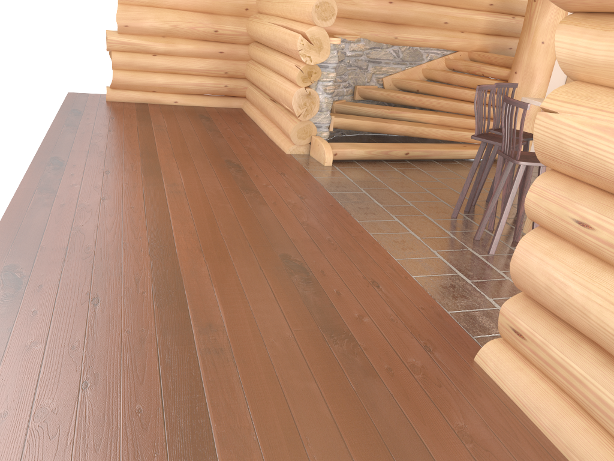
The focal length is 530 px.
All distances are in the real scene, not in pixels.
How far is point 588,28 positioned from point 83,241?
3.59 m

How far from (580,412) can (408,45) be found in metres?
6.87

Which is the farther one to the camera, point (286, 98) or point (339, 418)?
point (286, 98)

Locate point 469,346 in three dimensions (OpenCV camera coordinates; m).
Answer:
(1.01, 0.72, 3.31)

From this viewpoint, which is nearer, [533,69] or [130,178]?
[130,178]

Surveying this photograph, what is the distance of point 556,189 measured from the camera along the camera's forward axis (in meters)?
2.70

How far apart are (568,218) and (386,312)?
138 centimetres

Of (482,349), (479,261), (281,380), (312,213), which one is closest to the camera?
(281,380)

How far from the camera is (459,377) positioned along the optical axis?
3.01 meters

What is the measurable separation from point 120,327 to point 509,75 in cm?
684

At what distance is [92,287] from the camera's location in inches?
137

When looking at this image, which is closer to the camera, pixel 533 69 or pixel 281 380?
pixel 281 380

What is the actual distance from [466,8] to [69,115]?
630 cm

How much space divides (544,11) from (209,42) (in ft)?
17.3

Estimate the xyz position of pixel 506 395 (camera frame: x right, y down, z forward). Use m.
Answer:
(1.09, 0.90, 2.91)

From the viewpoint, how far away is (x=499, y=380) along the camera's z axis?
9.76 feet

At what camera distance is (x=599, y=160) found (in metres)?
2.38

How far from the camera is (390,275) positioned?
4.10m

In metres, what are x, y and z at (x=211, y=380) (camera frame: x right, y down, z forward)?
(-0.50, 0.78, 2.77)

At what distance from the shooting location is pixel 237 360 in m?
2.94

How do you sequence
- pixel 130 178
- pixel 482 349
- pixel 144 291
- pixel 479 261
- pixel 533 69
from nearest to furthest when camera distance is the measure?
pixel 482 349 < pixel 144 291 < pixel 479 261 < pixel 130 178 < pixel 533 69

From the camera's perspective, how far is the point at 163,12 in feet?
28.6

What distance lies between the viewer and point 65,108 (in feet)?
26.9
